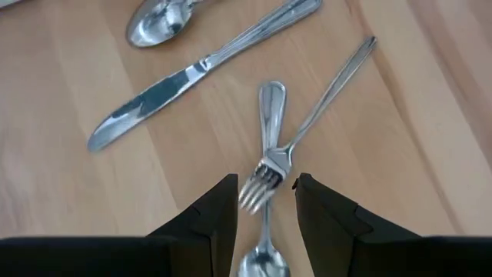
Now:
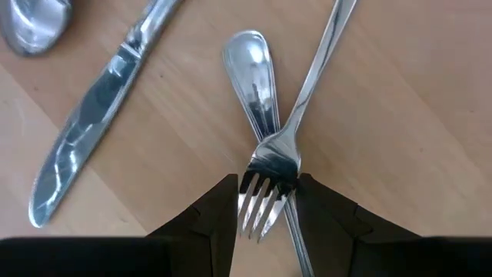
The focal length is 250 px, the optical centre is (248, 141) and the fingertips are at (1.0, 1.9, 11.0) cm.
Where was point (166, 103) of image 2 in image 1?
[210, 103]
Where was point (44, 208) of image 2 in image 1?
[100, 141]
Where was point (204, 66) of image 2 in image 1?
[242, 90]
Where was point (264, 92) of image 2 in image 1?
[275, 121]
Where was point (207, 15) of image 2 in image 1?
[253, 62]
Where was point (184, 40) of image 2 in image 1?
[235, 70]
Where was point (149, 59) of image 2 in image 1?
[210, 74]
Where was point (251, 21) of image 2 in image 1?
[276, 76]
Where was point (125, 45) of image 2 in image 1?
[200, 62]
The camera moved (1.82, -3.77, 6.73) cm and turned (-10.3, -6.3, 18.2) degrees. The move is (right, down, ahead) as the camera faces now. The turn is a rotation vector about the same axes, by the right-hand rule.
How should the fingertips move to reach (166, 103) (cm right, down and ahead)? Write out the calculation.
Same point in image 1: (210, 103)
Lens distortion: small
Without the rotation = (210, 103) rotated by (10.3, 6.3, -18.2) degrees = (219, 67)
Shift in x = 219 − 166 = 53 px
Pixels from centre = 219 − 248 = -29 px
Depth = (focal length × move right − pixels from centre × move ahead) ÷ shift = (250 × 1.82 − (-29) × 6.73) ÷ 53 = (455 − (-195.17)) ÷ 53 = 650.17 ÷ 53 = 12.3 cm
Right of the camera = (x − centre x) × depth ÷ focal length = (166 − 248) × 12.3 ÷ 250 = -4.0 cm
Down from the camera = (y − centre y) × depth ÷ focal length = (103 − 141) × 12.3 ÷ 250 = -1.9 cm
Offset = (right, down, depth) − fingertips = (-4.0, -1.9, 12.3) − (1.0, 1.9, 11.0) = (-5.0, -3.8, 1.3) cm
Between the fingers? no
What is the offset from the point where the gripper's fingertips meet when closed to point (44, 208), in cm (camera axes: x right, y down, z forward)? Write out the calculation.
Same point in image 1: (100, 141)
Lens distortion: small
Without the rotation = (100, 141) rotated by (10.3, 6.3, -18.2) degrees = (135, 137)
Shift in x = 135 − 44 = 91 px
Pixels from centre = 135 − 248 = -113 px
Depth = (focal length × move right − pixels from centre × move ahead) ÷ shift = (250 × 1.82 − (-113) × 6.73) ÷ 91 = (455 − (-760.49)) ÷ 91 = 1215.49 ÷ 91 = 13.4 cm
Right of the camera ≈ -11.1 cm
Down from the camera ≈ 3.7 cm
Offset = (right, down, depth) − fingertips = (-11.1, 3.7, 13.4) − (1.0, 1.9, 11.0) = (-12.1, 1.8, 2.4) cm
Between the fingers? no
